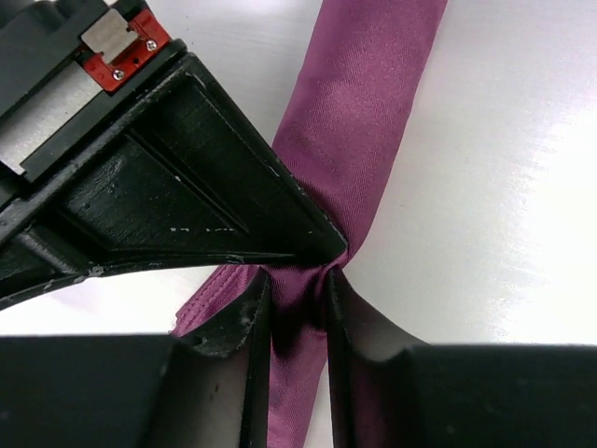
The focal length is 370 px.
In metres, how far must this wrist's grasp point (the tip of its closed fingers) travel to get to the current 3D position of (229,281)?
0.041

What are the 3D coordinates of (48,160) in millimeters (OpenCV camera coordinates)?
(-58, -15, 83)

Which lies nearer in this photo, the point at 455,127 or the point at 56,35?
the point at 56,35

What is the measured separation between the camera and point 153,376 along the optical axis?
0.039m

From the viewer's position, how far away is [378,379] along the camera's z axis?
0.155 ft

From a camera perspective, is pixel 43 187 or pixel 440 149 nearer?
pixel 43 187

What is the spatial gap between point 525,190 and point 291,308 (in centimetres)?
9.0

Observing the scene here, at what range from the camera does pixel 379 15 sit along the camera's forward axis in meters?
0.123

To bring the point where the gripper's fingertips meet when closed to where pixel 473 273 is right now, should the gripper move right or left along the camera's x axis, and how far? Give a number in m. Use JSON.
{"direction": "right", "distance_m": 0.062}

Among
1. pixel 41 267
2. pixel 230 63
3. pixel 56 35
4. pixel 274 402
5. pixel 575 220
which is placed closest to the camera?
pixel 56 35

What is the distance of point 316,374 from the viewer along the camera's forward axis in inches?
5.71

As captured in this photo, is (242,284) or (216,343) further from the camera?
(242,284)

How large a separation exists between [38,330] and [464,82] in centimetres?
29.9

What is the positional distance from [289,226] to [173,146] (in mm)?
44

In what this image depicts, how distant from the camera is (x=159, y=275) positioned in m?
0.198

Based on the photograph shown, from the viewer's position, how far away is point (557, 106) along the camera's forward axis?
0.380 ft

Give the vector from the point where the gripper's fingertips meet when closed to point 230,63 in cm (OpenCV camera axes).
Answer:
(-3.2, -9.4, 2.0)

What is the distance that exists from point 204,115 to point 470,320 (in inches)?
4.41

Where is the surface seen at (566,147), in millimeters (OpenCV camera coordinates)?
(84, -25, 115)

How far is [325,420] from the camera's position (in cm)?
15.9

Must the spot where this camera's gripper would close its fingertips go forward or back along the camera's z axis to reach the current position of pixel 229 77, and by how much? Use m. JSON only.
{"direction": "forward", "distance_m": 0.021}

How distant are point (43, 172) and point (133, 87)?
0.029 m

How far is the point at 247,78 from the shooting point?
0.166 m

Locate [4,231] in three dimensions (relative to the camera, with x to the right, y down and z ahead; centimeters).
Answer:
(-7.1, 0.2, 8.6)

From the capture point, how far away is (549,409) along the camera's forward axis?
3.1 cm

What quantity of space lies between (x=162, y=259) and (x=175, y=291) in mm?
91

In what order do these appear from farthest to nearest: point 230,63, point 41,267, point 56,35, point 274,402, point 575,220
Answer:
point 230,63 → point 274,402 → point 575,220 → point 41,267 → point 56,35
